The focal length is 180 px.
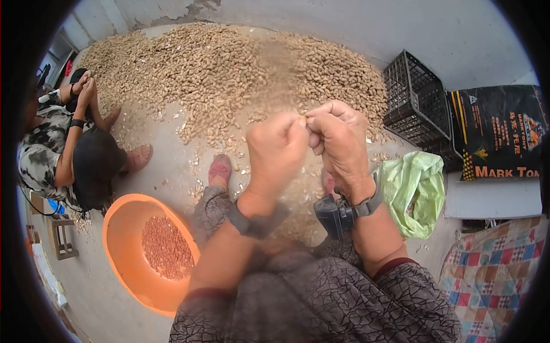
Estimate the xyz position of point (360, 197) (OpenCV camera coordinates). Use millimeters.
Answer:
(97, 30, 213)

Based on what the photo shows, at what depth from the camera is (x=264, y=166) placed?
0.191 m

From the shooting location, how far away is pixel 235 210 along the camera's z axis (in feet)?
0.697

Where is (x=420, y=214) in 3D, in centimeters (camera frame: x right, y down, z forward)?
(66.3, 19.7, 66.5)

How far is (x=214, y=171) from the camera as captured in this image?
0.624 metres

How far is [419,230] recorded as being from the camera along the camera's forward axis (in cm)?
56.2

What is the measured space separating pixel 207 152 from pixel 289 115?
585 millimetres

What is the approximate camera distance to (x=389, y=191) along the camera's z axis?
0.600 m

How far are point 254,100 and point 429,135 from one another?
920mm

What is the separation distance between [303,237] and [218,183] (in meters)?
0.388

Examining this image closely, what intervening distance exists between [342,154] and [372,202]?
0.292ft

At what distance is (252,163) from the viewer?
199mm

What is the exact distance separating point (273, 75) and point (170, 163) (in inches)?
23.78

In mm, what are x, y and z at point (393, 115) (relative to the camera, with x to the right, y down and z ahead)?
(532, -293, 724)

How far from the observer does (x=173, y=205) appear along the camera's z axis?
0.646 meters

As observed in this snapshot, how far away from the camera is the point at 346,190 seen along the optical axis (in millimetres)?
212

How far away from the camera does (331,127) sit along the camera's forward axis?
0.181 meters
